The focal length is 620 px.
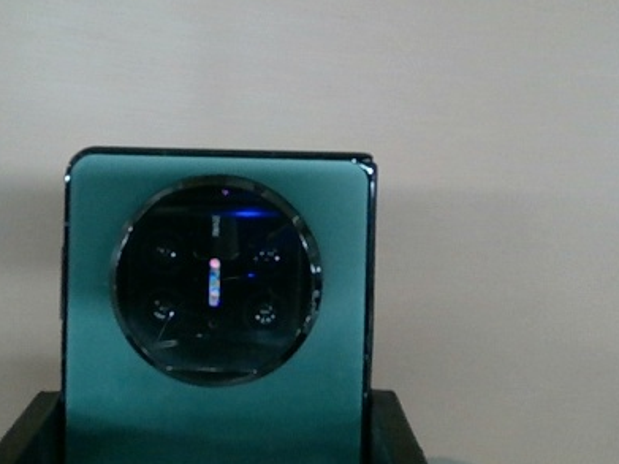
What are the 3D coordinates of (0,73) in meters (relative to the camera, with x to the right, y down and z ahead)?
(-0.108, -0.055, 0.201)

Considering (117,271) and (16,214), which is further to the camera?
(16,214)

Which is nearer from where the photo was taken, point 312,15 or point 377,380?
point 312,15

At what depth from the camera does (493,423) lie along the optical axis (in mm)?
264

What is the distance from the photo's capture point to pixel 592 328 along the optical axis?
0.875 feet

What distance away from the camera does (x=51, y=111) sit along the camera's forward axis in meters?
0.207

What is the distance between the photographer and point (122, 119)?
212 mm

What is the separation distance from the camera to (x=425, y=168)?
0.240 meters

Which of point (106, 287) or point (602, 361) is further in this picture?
point (602, 361)

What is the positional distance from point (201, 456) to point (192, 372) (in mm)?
20

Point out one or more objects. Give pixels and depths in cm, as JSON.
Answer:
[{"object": "dark green phone", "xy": [219, 428], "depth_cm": 13.6}]

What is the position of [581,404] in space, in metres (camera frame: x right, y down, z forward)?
(0.112, 0.071, 0.271)

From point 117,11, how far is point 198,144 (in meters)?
0.055

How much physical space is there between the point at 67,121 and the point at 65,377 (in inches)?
4.30

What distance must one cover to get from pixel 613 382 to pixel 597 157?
0.095m

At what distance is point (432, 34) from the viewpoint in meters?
0.231

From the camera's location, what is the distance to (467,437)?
0.263 metres

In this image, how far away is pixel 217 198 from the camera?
128mm
